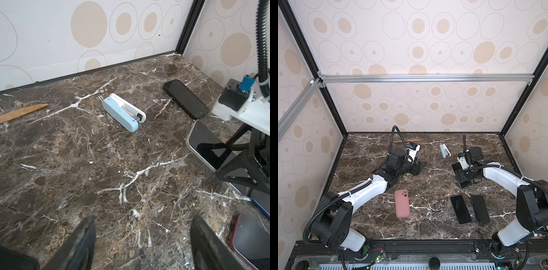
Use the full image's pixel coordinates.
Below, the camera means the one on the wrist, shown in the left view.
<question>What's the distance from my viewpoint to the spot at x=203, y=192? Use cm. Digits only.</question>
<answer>31.5</answer>
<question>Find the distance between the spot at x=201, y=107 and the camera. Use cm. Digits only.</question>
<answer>46.1</answer>
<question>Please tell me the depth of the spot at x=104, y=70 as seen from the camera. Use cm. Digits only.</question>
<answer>48.5</answer>
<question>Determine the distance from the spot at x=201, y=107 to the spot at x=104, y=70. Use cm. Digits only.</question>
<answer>30.8</answer>
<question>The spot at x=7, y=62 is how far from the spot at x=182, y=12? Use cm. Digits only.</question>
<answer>59.2</answer>
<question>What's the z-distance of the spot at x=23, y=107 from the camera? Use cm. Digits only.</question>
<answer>35.3</answer>
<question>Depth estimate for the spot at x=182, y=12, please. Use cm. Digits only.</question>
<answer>59.2</answer>
